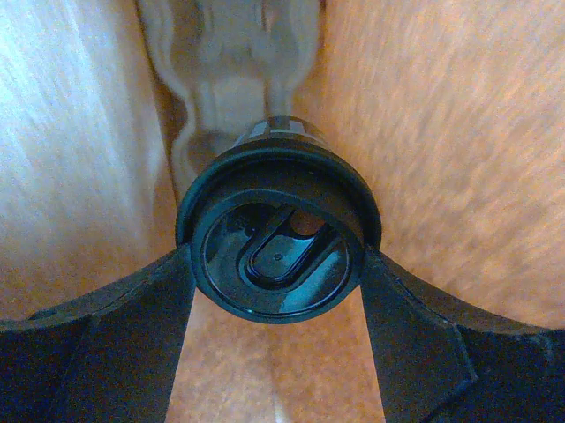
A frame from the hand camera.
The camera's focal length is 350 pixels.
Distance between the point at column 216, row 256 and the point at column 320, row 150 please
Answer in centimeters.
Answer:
6 cm
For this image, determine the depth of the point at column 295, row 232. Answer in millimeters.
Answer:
141 mm
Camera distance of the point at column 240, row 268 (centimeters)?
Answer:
14 cm
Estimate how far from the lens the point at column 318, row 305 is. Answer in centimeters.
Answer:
15 cm
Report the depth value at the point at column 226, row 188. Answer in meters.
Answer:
0.13 m
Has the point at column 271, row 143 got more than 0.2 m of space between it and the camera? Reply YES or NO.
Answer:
NO
